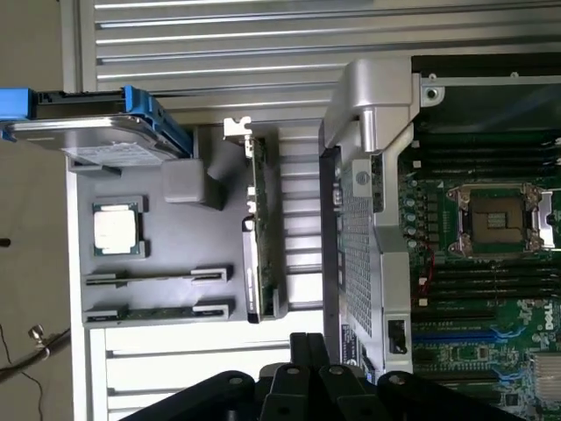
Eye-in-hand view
Which object has the greater depth, the single grey tray at (179, 241) or the computer case at (368, 132)?

the single grey tray

is point (446, 165) behind point (363, 267) depth-wise

yes

Along the viewing direction, how far away is point (121, 144)? Answer in centimetres.

around 26.7 centimetres

Point (479, 33) — depth? Answer in centimetres.

around 38.1 centimetres

Please report the distance between the lens and point (354, 393). Answer in centimetres.

around 9.3 centimetres

Estimate the distance from the camera to point (451, 330). Answer in centimetres.

around 35.0 centimetres

